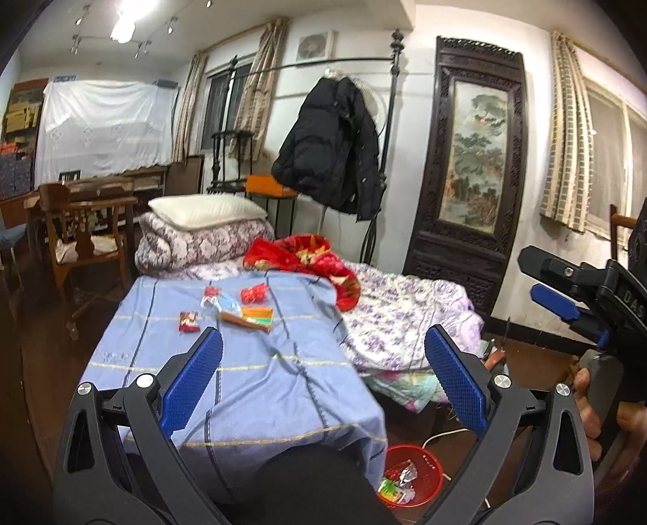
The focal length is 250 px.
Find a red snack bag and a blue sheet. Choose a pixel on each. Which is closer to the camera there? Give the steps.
Red snack bag: pixel (254, 294), depth: about 57.7 cm
Blue sheet: pixel (286, 387), depth: about 35.2 cm
Compare the depths: 35.2 < 57.7
Closer to the camera: blue sheet
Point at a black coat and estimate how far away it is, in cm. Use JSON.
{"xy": [328, 152], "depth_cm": 100.9}
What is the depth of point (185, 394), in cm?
7.1
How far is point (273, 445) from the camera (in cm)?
25.7
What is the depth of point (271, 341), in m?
0.453
